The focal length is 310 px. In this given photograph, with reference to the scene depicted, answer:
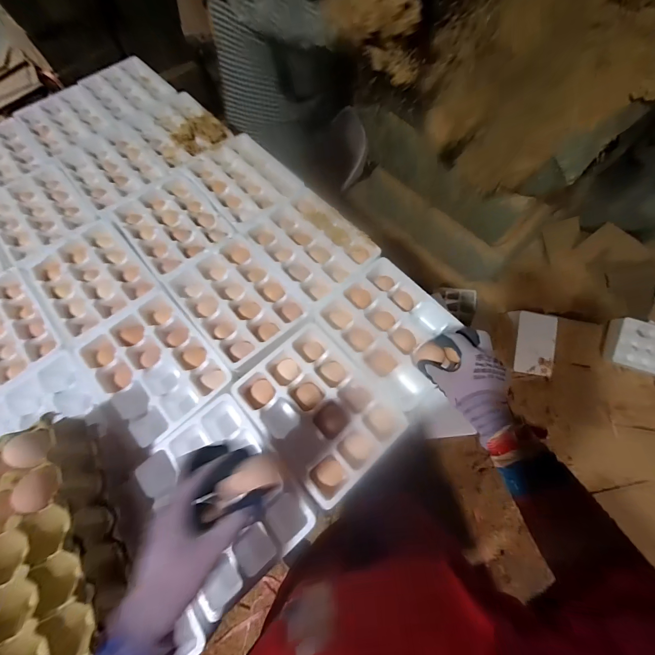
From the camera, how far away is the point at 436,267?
1412mm

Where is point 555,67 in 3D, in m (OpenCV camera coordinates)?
(0.513, -0.585, 0.701)

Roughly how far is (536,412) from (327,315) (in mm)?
1097

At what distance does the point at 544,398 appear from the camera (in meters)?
1.249

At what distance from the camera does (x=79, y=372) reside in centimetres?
53.8

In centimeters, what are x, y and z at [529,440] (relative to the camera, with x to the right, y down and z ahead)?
(22.6, 12.6, 34.8)

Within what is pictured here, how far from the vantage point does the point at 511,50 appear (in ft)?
2.322

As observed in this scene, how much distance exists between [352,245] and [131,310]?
0.443 metres

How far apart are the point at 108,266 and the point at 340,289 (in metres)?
0.471

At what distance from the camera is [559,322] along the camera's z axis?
1263 mm

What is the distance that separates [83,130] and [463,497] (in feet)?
5.424

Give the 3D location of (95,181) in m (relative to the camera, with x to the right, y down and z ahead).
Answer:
(-0.544, -0.342, 0.729)

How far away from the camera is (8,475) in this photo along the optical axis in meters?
0.355

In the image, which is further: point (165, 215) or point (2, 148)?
point (2, 148)

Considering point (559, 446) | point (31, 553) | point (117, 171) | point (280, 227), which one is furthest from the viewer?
point (559, 446)

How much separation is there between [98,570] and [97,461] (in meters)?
0.132

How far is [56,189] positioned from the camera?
740mm

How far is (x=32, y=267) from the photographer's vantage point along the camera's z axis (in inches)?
24.61

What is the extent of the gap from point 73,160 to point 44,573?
0.880 metres

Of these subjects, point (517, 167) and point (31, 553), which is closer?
point (31, 553)

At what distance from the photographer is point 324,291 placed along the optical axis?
2.007 ft

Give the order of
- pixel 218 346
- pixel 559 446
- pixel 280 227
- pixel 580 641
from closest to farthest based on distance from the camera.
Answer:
pixel 580 641
pixel 218 346
pixel 280 227
pixel 559 446
